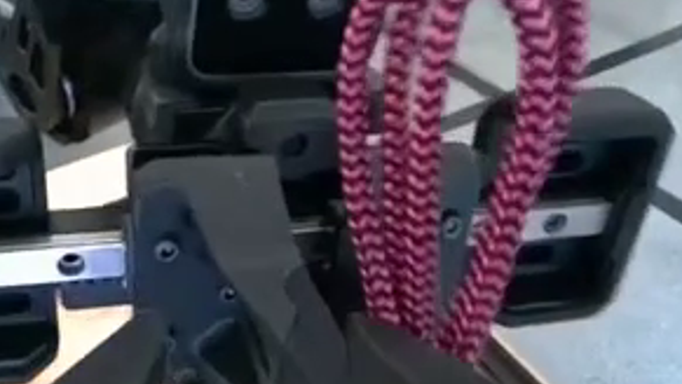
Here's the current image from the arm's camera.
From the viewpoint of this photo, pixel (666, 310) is 184.8 centimetres away.
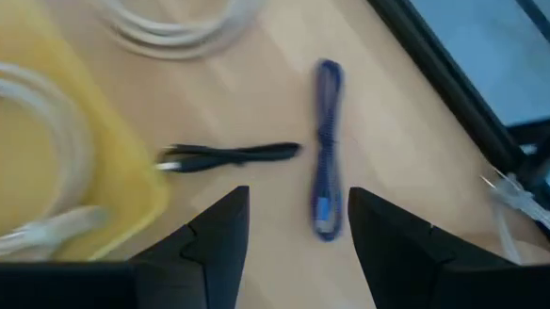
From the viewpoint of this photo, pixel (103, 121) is 24.3 centimetres away.
